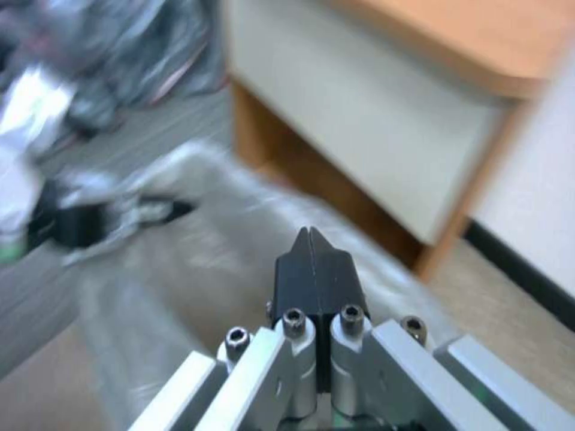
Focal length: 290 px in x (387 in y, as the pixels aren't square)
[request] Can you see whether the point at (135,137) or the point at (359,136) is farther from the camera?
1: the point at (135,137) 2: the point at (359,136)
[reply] 1
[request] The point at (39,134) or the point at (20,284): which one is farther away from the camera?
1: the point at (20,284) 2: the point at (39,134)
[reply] 2
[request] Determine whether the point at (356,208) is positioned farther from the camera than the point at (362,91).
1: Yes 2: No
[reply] 1
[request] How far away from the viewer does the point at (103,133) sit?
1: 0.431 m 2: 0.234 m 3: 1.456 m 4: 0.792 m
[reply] 4
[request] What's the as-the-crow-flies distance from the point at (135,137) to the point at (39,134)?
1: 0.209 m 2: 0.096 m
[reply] 1
